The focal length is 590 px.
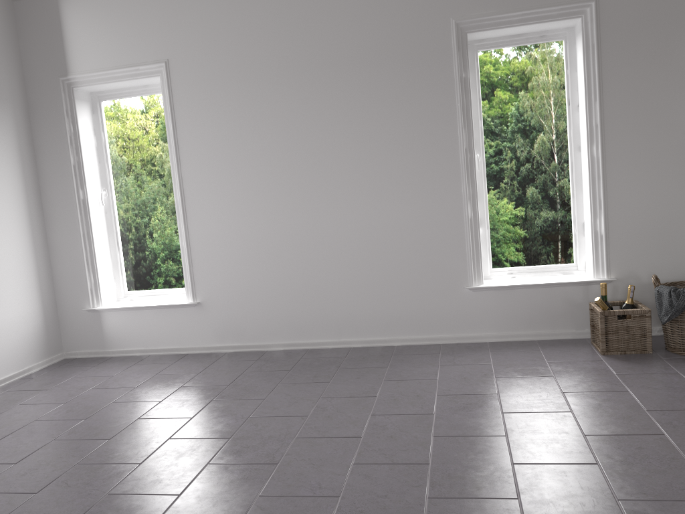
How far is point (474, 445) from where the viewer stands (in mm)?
2396

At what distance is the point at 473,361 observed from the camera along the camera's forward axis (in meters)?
3.51

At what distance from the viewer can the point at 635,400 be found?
8.88 feet

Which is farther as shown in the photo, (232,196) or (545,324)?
(232,196)

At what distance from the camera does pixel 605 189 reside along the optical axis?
145 inches

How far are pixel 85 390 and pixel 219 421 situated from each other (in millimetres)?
1209

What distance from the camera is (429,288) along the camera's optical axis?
13.0 ft

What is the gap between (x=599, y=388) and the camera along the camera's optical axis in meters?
2.90

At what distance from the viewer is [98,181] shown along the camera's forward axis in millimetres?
4532

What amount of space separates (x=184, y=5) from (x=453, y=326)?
2.84 metres

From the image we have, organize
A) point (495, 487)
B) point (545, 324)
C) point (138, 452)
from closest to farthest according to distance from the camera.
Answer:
1. point (495, 487)
2. point (138, 452)
3. point (545, 324)

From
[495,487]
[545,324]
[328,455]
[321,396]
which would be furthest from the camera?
[545,324]

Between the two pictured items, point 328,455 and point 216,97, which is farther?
point 216,97

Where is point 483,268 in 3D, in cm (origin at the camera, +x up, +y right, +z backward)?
(-8, 98, -411)

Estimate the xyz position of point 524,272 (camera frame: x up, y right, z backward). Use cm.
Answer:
(-10, 125, -408)

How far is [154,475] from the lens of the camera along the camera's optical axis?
2.39 meters

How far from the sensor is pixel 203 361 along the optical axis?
4087mm

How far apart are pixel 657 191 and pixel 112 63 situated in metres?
3.72

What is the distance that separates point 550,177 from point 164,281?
2943 millimetres

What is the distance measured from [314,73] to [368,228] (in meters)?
1.09

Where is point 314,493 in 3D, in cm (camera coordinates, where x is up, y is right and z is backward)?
(-85, -10, -213)

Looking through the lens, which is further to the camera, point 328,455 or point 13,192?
point 13,192

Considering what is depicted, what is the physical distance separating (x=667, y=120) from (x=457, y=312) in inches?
68.0
